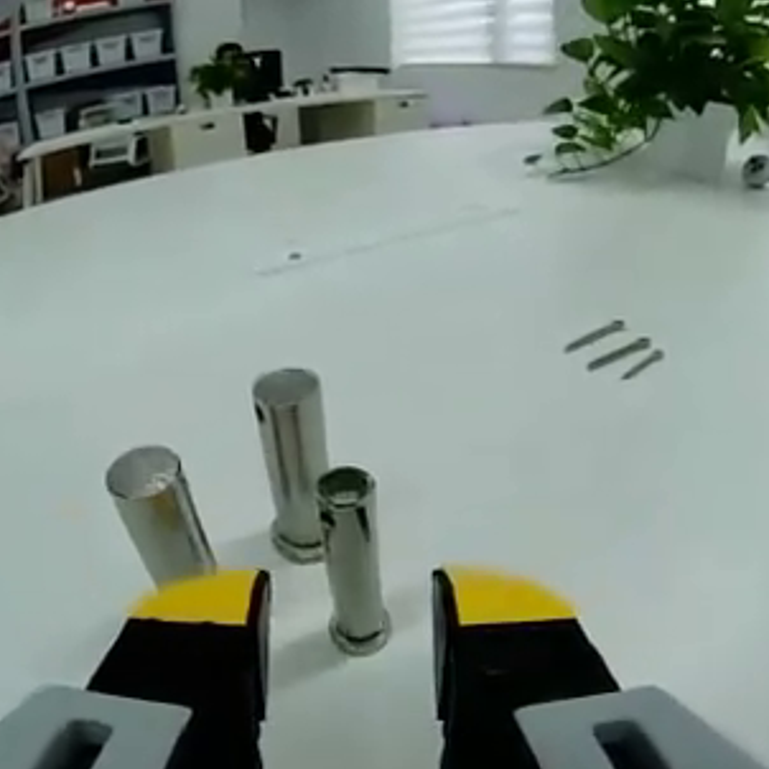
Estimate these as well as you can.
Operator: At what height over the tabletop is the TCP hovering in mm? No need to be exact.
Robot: 40
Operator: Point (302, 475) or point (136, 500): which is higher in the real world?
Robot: point (136, 500)
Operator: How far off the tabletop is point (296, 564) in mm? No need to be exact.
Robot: 0
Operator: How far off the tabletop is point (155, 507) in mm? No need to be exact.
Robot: 58
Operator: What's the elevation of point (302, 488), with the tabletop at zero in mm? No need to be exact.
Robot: 31
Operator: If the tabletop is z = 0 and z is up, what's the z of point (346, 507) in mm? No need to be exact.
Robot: 60
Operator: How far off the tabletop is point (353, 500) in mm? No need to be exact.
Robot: 61
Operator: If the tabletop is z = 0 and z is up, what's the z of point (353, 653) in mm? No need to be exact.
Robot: 0
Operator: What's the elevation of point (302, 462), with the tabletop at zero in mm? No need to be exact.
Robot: 41
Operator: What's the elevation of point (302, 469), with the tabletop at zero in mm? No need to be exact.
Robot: 38
